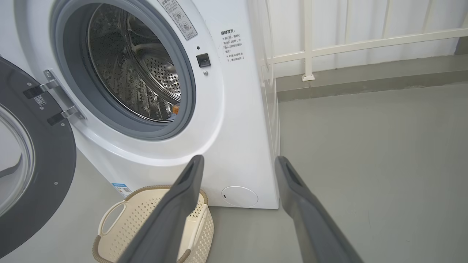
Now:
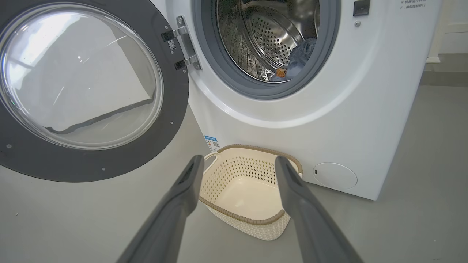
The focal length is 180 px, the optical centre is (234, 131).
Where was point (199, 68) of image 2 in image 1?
[82, 118]
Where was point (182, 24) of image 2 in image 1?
[52, 77]
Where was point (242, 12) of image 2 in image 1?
[134, 54]
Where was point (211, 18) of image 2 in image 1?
[86, 67]
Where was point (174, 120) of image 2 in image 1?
[59, 180]
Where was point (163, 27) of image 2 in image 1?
[26, 84]
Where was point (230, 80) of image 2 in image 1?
[121, 126]
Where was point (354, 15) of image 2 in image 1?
[201, 66]
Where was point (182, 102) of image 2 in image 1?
[66, 158]
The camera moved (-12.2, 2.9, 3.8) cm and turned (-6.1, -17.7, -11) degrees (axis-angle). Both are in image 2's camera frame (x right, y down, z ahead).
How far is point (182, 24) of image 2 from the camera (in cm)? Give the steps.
In image 1: (52, 77)
Lens distortion: too large to triangulate
Estimated depth ≈ 44.6 cm
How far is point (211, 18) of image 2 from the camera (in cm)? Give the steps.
In image 1: (86, 67)
Lens distortion: too large to triangulate
Estimated depth ≈ 44.6 cm
